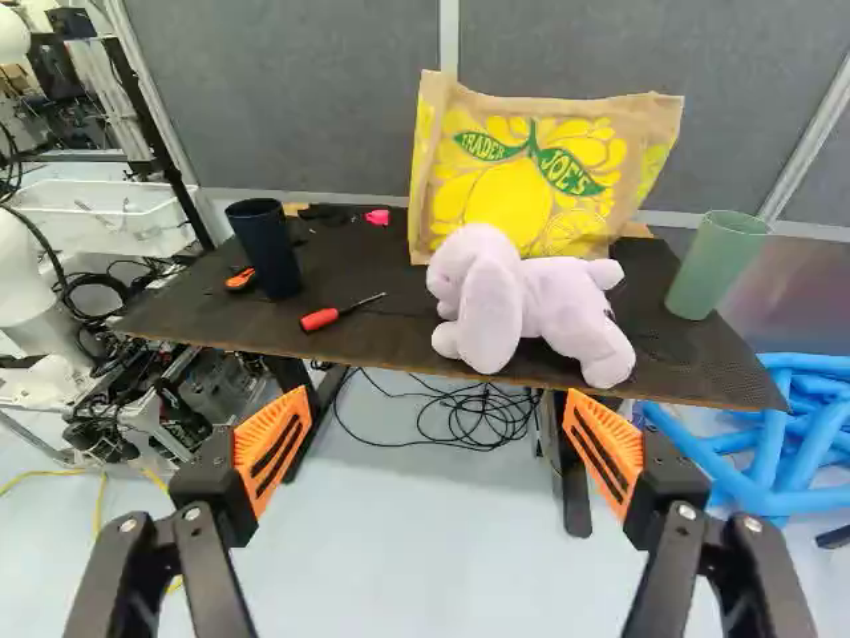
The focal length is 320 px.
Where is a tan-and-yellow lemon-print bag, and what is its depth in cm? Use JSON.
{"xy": [555, 172], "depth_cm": 60.7}
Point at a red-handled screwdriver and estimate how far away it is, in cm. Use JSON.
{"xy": [323, 318], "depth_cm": 53.9}
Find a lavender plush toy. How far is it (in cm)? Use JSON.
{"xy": [497, 298], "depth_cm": 38.0}
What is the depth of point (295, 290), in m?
0.615
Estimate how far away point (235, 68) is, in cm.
76.8
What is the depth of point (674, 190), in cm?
80.7
